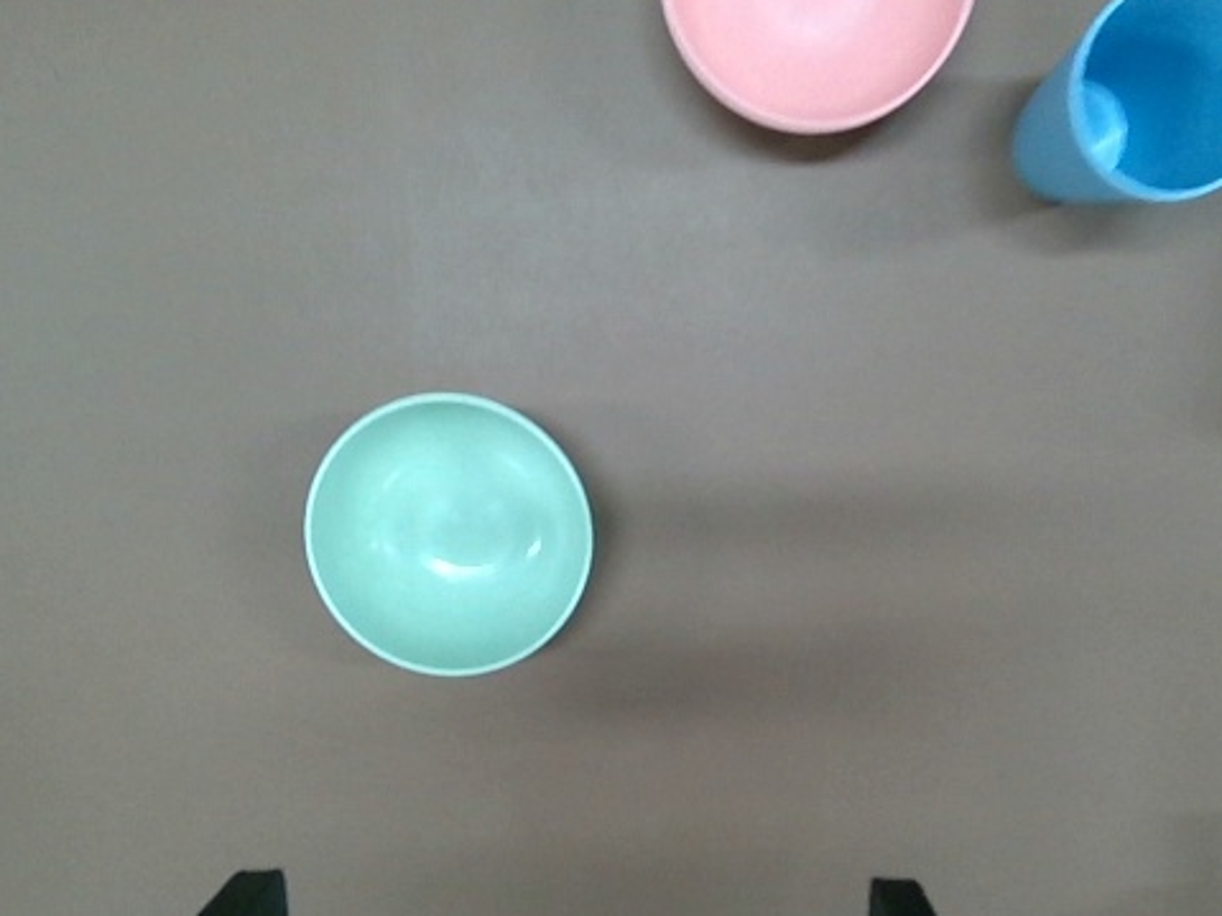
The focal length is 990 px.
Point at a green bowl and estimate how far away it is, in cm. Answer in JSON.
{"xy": [450, 524], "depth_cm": 50.5}
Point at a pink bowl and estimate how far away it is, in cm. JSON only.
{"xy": [812, 26], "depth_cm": 45.7}
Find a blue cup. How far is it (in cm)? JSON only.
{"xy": [1169, 95], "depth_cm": 43.1}
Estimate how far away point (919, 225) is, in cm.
48.6
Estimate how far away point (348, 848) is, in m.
0.552
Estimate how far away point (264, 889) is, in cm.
14.2
